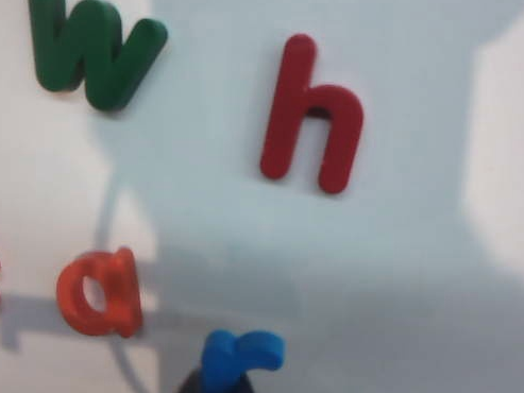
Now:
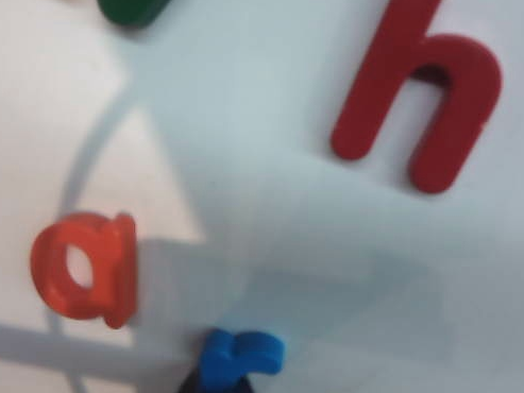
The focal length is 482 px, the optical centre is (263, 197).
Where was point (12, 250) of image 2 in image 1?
[40, 291]
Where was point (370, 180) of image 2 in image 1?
[296, 192]
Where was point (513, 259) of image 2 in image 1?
[407, 233]
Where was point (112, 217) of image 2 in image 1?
[114, 252]
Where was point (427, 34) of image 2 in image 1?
[310, 87]
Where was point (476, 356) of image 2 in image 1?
[400, 313]
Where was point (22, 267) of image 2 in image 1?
[50, 303]
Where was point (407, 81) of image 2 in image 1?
[305, 119]
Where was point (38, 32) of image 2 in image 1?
[46, 124]
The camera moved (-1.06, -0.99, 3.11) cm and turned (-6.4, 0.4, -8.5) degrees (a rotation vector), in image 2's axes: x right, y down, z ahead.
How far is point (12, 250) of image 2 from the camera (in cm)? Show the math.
Same point in image 1: (40, 291)
Lens distortion: small
With the camera's turn undone = (40, 291) rotated by (6.4, -0.4, 8.5) degrees = (31, 203)
Disparity in y = 203 - 250 = -47 px
Pixels from centre = 203 - 197 = 6 px
Depth = (focal length × move down - pixels from centre × move ahead) / disparity = (482 × (-0.99) - 6 × 3.11) / (-47) = (-477.18 - 18.66) / (-47) = -495.84 / (-47) = 10.5 cm
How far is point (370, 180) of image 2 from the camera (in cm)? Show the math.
Same point in image 1: (296, 192)
Lens distortion: small
With the camera's turn undone = (296, 192) rotated by (6.4, -0.4, 8.5) degrees = (297, 143)
Disparity in x = 297 - 370 = -73 px
Pixels from centre = 297 - 263 = 34 px
Depth = (focal length × move right - pixels from centre × move ahead) / disparity = (482 × (-1.06) - 34 × 3.11) / (-73) = (-510.92 - 105.74) / (-73) = -616.66 / (-73) = 8.4 cm
